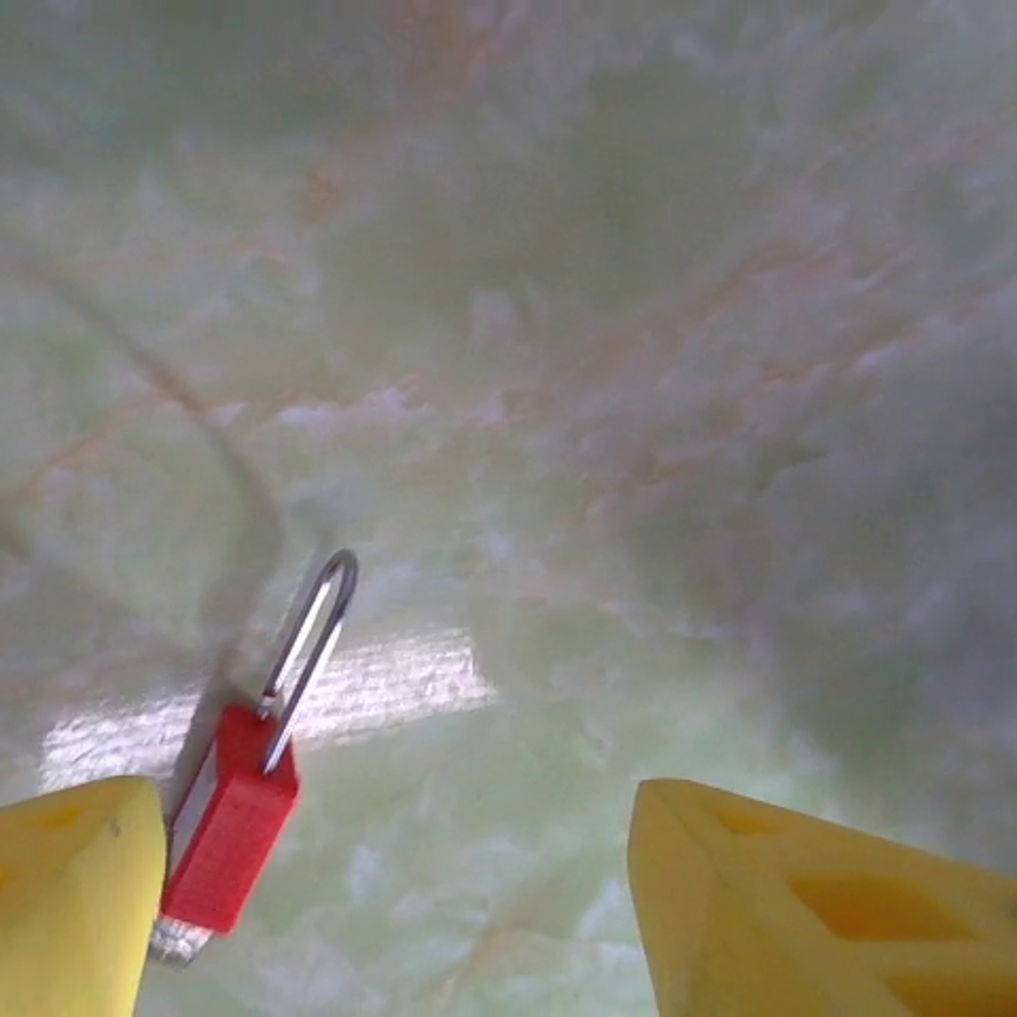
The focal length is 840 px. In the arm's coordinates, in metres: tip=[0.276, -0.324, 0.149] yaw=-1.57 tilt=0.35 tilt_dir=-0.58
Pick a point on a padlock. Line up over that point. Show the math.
Padlock: pixel (242, 795)
Spot straight below the gripper: (297, 506)
Error right in the image ~ -0.018 m
Error up in the image ~ -0.065 m
Image right, in the arm's axes = (cos(yaw), sin(yaw)) = (cos(-1.57), sin(-1.57)) = (0.001, -1.000)
Image up, in the arm's axes = (-sin(yaw), cos(yaw)) = (1.000, 0.001)
Move = error right * image right + error up * image up = -0.018 * (0.001, -1.000) + (-0.065) * (1.000, 0.001) = (-0.065, 0.018) m
Target = tip + move = (0.276, -0.324) + (-0.065, 0.018) = (0.211, -0.306) m
Distance to move = sqrt((-0.065)**2 + 0.018**2) = 0.067 m
Lined up before the move (within 0.02 m)? 0.067 >= 0.02, so no
